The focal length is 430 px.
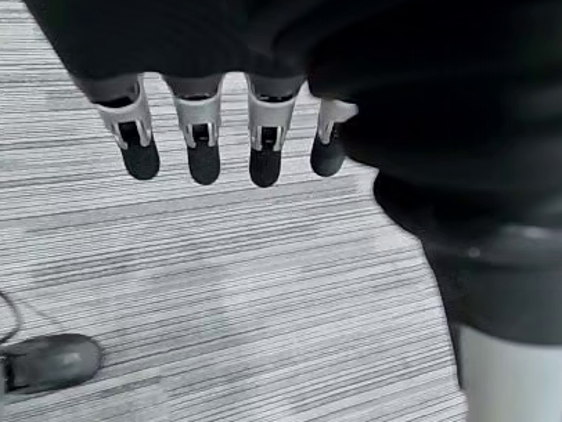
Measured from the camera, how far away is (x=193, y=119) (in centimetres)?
16.2

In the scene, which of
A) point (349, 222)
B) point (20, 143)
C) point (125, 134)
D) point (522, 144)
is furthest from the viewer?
point (349, 222)

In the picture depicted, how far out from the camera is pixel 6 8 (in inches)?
24.51

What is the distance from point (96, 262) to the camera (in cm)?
58.1

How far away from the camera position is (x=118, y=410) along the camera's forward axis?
54.5 cm

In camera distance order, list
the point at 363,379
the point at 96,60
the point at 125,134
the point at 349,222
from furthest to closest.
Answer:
the point at 349,222, the point at 363,379, the point at 125,134, the point at 96,60

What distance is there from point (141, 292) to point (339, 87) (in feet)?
1.901

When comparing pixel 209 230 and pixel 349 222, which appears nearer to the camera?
pixel 209 230

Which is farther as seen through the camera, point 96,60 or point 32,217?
point 32,217

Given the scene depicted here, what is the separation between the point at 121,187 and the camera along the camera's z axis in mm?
618

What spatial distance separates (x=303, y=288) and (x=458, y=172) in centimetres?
63.5

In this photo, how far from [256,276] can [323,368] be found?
0.572 ft

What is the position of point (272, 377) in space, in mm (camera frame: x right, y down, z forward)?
(-12, 244, 624)

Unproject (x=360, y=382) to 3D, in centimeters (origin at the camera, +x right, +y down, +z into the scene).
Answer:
(12.5, 26.8, 67.0)

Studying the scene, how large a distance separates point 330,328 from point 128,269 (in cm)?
32.0

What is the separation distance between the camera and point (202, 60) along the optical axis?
8.8cm

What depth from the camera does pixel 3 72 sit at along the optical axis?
0.602 meters

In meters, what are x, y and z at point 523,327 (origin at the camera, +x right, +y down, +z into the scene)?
(0.030, 0.014, 0.054)

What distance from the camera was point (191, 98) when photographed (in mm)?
141

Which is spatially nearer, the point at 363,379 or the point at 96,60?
the point at 96,60

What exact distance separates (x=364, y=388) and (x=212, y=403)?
0.789ft

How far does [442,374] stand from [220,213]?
1.488 ft

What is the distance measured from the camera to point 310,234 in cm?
70.0
